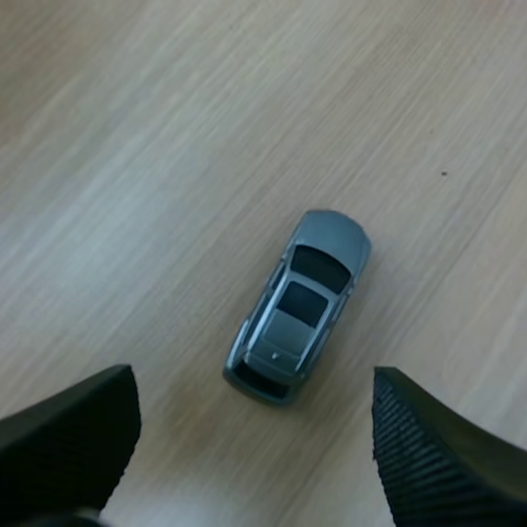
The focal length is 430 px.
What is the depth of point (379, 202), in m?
0.160
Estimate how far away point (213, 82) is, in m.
0.166
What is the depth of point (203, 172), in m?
0.158
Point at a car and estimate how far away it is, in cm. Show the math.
Position in the image: (280, 340)
Opposite edges: (252, 395), (344, 215)
Span in pixels = sqrt((344 - 252)**2 + (395 - 215)**2) = 202 px
Real span ~ 6.5 cm
Depth = focal length * real span / span in pixels = 430 * 6.5 / 202 = 13.8 cm
